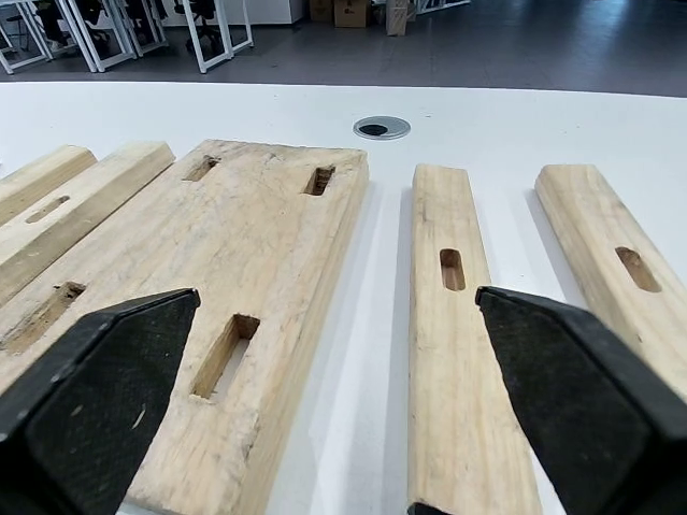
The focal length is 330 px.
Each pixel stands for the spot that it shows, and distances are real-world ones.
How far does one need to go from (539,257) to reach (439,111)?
24.4 centimetres

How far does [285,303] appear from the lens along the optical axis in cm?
14.5

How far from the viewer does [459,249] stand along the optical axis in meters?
0.174

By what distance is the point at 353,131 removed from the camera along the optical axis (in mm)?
348

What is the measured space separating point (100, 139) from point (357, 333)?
36.9 cm

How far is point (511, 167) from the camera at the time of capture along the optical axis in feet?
0.928

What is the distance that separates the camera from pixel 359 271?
19.5 centimetres

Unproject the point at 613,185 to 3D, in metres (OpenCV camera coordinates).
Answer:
(0.207, -0.055, 0.256)

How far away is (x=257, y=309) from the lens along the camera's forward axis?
14.3 cm

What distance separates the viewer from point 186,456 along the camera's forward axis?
0.324 feet

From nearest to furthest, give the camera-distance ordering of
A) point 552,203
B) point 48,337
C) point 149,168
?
1. point 48,337
2. point 552,203
3. point 149,168

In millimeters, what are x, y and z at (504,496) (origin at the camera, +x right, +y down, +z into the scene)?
(47, 70, 92)

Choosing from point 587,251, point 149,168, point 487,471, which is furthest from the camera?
point 149,168

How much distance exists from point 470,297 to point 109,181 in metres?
0.256

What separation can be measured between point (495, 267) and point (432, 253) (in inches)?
1.92

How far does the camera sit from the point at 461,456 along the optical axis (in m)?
0.100

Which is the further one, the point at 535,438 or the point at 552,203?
the point at 552,203

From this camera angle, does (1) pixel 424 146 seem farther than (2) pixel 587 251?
Yes

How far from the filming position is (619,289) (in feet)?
0.494

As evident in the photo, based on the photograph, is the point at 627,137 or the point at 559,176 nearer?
the point at 559,176

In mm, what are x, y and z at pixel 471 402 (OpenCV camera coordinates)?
(45, 51, 113)

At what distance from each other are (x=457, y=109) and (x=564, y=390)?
15.19 inches

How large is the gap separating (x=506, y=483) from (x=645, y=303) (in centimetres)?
10.8
